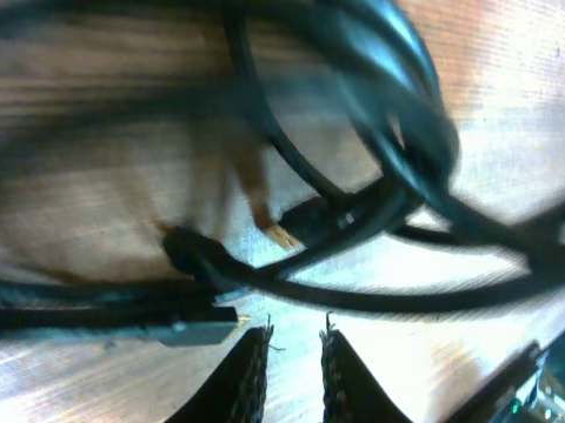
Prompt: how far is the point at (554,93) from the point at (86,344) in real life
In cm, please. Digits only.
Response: 29.0

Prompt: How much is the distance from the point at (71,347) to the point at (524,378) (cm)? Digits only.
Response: 54.5

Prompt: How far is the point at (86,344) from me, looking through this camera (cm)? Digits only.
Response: 11.9

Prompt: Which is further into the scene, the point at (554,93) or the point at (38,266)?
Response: point at (554,93)

